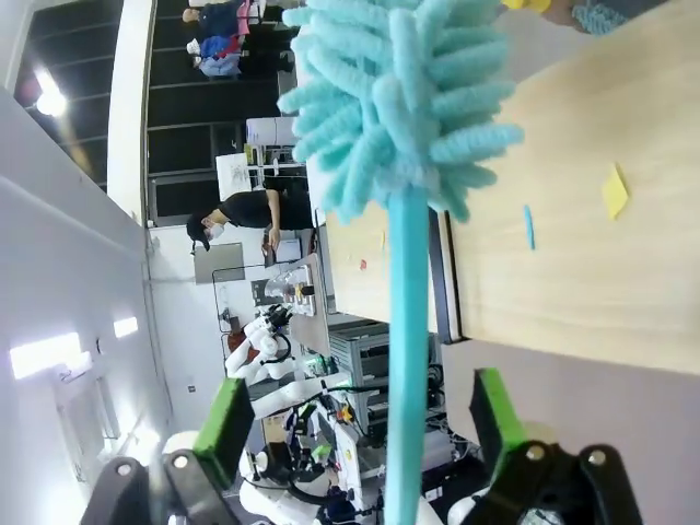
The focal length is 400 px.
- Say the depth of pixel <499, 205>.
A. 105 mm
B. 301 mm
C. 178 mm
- B
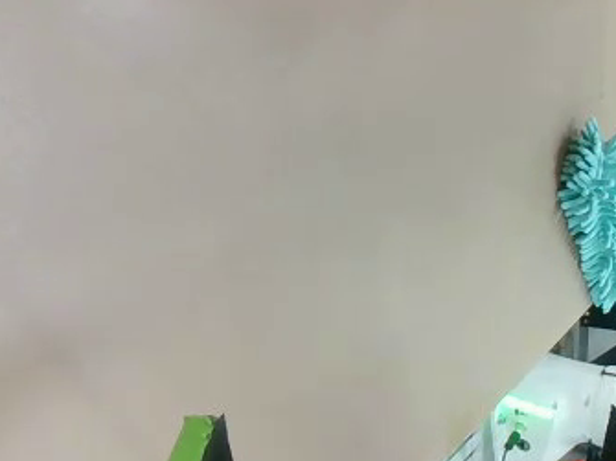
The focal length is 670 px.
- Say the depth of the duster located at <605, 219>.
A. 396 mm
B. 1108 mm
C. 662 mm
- C
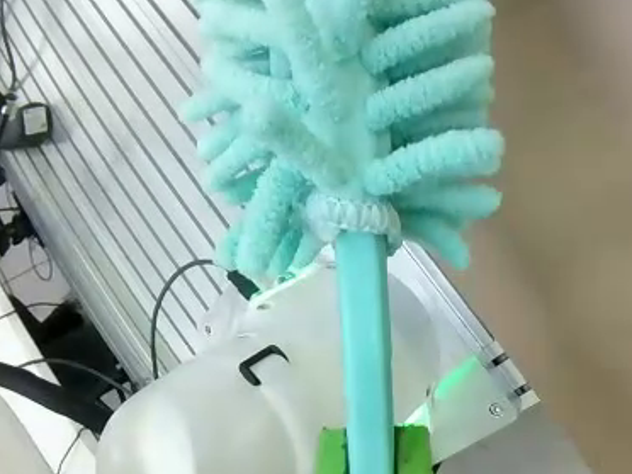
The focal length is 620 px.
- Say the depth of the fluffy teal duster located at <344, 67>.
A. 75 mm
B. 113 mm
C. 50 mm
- B
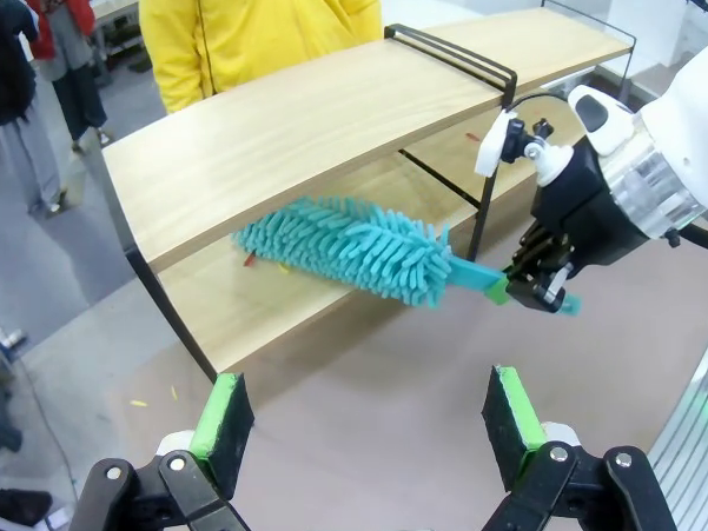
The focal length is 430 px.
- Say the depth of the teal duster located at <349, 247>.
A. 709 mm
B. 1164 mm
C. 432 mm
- C
